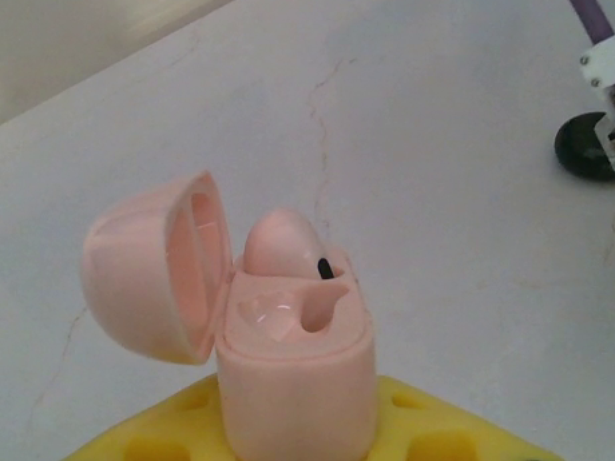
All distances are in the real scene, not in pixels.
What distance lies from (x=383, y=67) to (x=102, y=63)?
0.316m

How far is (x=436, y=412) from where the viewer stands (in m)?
0.076

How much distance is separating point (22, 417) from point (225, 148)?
0.720 feet

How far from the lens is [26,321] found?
31.4 centimetres

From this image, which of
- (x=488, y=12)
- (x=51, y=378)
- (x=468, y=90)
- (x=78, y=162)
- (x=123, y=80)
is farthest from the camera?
(x=123, y=80)

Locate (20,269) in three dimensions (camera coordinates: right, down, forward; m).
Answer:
(-0.192, 0.026, 0.347)

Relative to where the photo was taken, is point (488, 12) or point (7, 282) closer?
point (7, 282)

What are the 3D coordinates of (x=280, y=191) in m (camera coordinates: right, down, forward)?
(-0.018, -0.026, 0.349)

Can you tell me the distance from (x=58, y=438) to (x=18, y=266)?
14.1 centimetres

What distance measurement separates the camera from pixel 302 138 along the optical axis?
15.17 inches

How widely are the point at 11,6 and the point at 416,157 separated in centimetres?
41.0

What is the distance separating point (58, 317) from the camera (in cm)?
31.0

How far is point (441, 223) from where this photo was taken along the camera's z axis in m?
0.302

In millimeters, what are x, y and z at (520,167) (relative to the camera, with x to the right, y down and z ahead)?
(130, -38, 321)

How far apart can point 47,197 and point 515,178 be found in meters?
0.335

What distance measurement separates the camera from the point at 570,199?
296mm

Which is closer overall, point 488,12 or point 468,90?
point 468,90

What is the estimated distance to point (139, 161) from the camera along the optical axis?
1.334ft

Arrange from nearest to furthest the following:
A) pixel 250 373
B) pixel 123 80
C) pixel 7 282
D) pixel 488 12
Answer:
pixel 250 373 → pixel 7 282 → pixel 488 12 → pixel 123 80

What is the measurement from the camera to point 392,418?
74mm

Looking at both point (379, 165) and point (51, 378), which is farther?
point (379, 165)

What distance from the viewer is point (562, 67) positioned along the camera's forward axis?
15.05 inches

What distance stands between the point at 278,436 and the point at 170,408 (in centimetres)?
2.3
